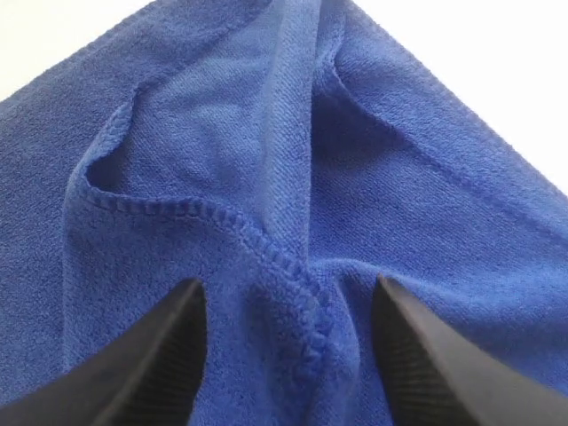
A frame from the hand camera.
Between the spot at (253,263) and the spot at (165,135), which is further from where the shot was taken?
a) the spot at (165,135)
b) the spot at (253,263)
a)

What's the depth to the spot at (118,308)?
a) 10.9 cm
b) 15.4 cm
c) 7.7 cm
b)

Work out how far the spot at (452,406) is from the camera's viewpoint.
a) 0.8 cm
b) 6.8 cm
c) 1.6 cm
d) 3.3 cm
b)

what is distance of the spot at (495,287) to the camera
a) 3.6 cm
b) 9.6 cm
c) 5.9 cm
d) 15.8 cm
d)

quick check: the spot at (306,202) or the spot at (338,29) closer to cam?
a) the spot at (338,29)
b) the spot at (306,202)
b)

